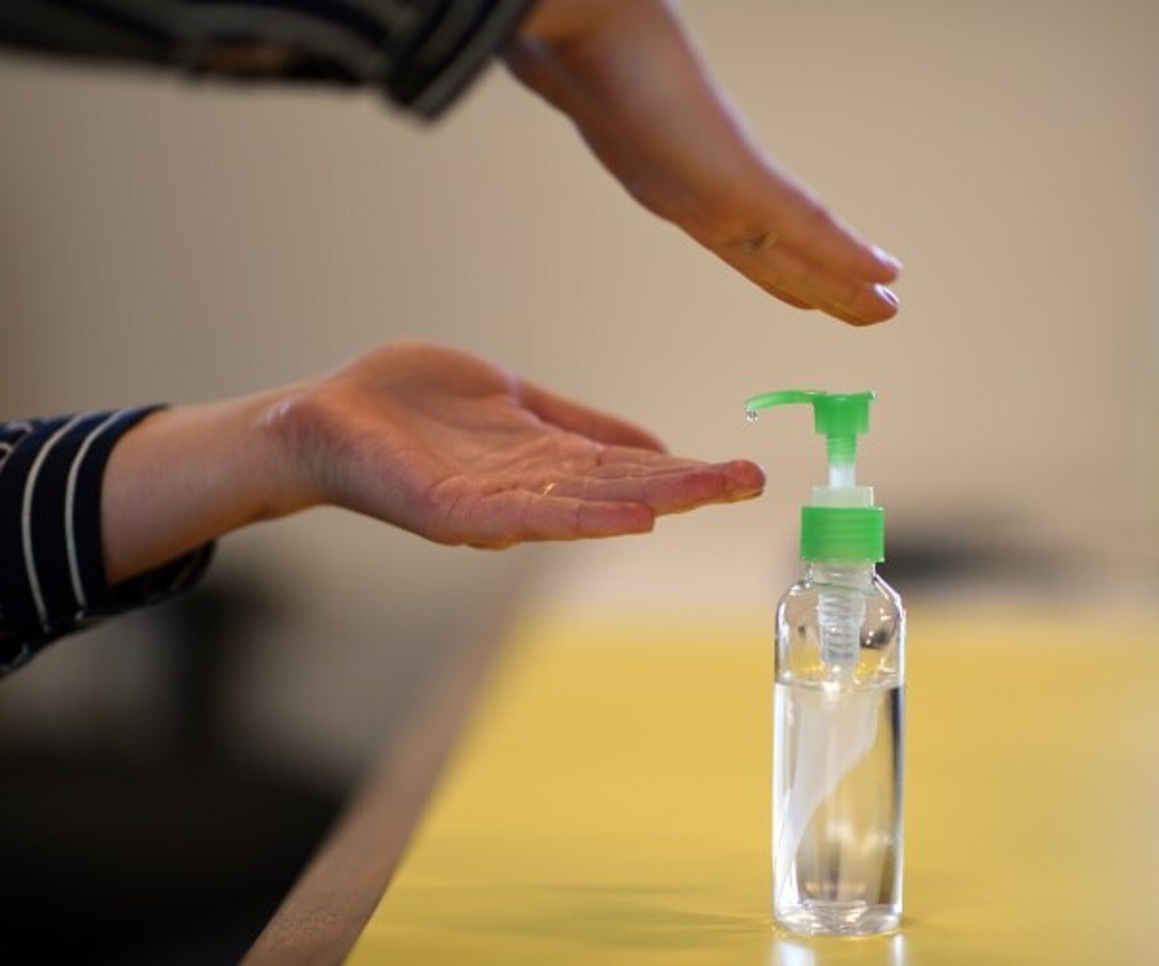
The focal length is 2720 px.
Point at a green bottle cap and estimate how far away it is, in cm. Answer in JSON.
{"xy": [843, 495], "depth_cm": 80.8}
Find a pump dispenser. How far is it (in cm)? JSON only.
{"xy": [839, 700], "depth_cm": 82.9}
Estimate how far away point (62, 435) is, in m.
1.003
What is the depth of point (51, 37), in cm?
70.9
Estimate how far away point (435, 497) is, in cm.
85.3
